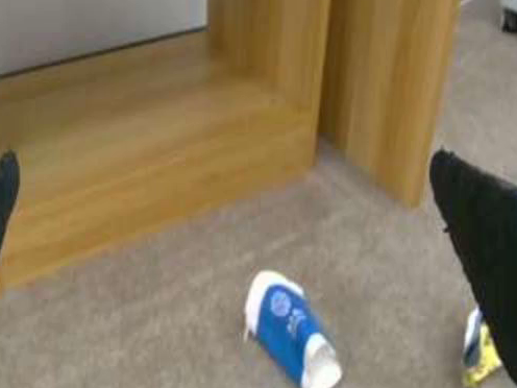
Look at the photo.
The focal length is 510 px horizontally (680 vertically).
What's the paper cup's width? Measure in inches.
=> Around 2.8 in
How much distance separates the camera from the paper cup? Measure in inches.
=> Around 22.9 in
